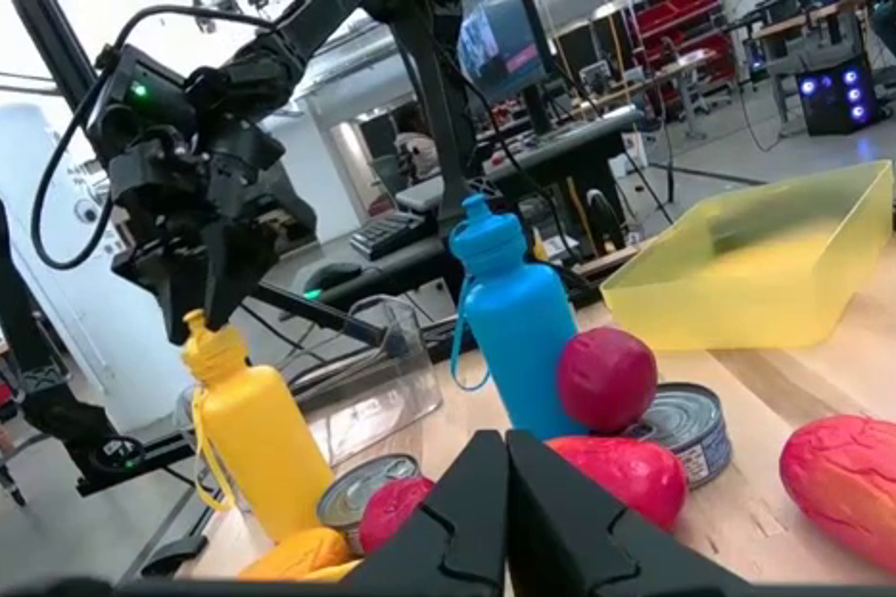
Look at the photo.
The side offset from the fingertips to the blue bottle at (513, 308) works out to 3.5 centimeters right.
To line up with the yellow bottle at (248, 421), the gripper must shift left.
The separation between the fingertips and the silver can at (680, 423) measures 32.0 centimeters.
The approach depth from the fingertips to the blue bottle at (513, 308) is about 31.8 centimeters.
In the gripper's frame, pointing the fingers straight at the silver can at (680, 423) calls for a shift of 13.8 centimeters right and 12.6 centimeters down.
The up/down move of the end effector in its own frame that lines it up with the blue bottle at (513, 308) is 6.8 centimeters down.
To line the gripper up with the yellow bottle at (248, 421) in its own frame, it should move 15.9 centimeters left and 15.8 centimeters down.
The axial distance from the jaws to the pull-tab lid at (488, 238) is 33.6 centimeters.
